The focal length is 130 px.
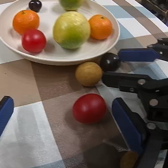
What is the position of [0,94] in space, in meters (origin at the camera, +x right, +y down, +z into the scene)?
(-0.091, 0.015, 0.124)

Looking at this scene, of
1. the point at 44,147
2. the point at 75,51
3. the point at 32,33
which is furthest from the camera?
the point at 75,51

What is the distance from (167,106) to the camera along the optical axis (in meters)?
0.085

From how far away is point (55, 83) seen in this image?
149 millimetres

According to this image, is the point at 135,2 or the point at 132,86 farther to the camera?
the point at 135,2

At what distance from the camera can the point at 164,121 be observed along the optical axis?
0.303ft

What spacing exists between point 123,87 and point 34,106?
0.093 m

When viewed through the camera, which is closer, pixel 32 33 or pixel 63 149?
pixel 63 149

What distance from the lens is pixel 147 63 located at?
20.2cm

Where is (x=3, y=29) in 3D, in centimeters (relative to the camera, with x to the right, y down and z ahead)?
(-11.8, -7.8, 15.6)

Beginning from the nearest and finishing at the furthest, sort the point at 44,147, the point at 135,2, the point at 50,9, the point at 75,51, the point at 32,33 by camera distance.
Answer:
1. the point at 44,147
2. the point at 32,33
3. the point at 75,51
4. the point at 50,9
5. the point at 135,2

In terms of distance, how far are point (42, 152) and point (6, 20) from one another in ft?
0.652

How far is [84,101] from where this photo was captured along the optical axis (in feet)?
0.380

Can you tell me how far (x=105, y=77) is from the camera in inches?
5.72

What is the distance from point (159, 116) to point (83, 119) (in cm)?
6.6

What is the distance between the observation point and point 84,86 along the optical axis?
0.156 meters

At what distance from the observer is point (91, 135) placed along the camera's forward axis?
0.416 feet

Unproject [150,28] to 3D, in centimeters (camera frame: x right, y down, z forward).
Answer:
(17.0, -12.8, 27.7)

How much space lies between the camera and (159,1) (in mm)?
1140

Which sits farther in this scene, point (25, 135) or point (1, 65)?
point (1, 65)

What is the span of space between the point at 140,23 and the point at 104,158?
11.61 inches

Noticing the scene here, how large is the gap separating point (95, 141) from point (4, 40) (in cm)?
16.3

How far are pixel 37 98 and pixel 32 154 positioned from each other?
0.061m
